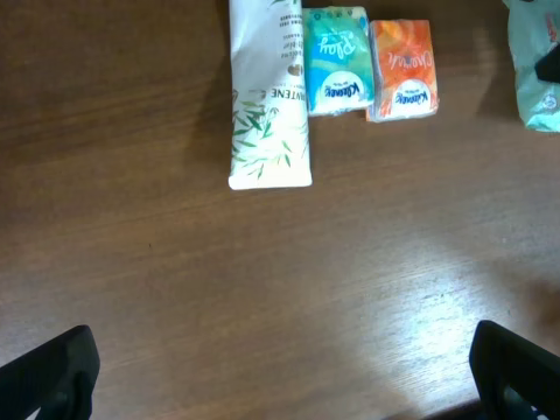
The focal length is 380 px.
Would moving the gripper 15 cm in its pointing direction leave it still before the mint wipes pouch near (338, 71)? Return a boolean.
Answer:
True
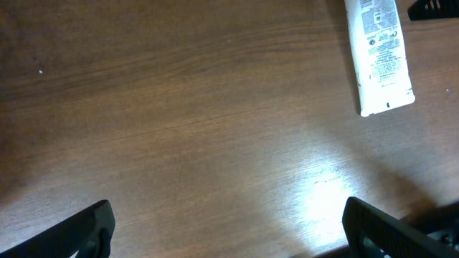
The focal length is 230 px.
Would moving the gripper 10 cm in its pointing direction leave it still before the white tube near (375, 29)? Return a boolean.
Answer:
True
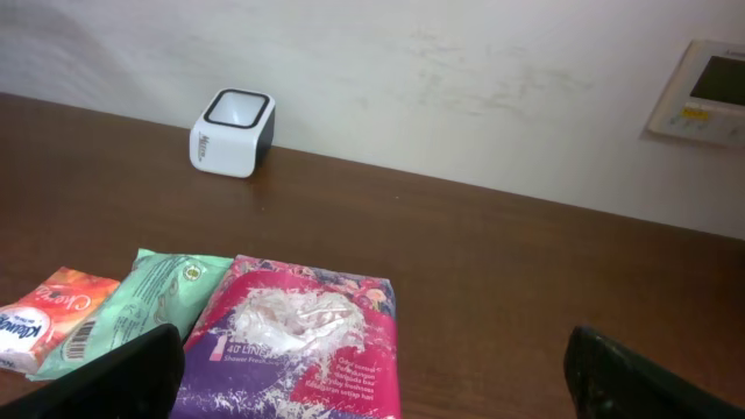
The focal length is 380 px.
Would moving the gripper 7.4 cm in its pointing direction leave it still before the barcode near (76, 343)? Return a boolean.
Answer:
True
